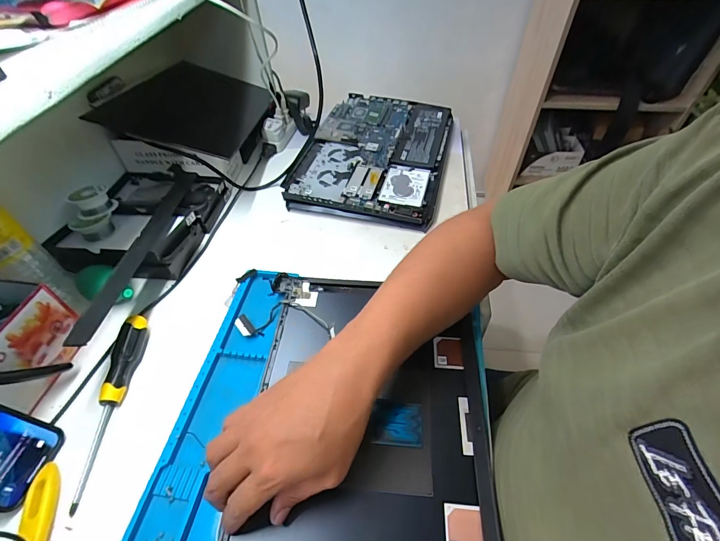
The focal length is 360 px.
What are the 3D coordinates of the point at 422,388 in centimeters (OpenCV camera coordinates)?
(6.9, 12.9, 39.8)

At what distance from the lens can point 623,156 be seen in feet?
0.959

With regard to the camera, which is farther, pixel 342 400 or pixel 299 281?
pixel 299 281

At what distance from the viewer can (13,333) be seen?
0.374 metres

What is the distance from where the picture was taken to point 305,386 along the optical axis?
0.290m

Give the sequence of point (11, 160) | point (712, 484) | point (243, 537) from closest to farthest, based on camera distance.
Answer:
1. point (712, 484)
2. point (243, 537)
3. point (11, 160)

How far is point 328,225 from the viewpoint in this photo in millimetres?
588

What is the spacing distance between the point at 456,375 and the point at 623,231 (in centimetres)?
22.6

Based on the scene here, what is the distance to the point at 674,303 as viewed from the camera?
8.20 inches

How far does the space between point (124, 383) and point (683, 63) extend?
141.2cm

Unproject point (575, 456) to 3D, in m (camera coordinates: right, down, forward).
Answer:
(0.151, 0.130, 0.253)

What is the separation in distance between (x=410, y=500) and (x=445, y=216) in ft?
1.309

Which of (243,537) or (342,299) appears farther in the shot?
(342,299)

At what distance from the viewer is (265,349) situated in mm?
434

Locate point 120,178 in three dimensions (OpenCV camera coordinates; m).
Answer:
(-0.424, -0.162, 0.639)

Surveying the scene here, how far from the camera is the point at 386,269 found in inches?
21.53

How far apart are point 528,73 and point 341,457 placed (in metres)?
1.230

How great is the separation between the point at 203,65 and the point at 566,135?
44.24 inches

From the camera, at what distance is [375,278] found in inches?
21.52

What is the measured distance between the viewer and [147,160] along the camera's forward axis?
24.65 inches

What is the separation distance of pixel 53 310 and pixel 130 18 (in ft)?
1.154

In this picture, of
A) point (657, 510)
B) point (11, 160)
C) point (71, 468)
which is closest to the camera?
point (657, 510)
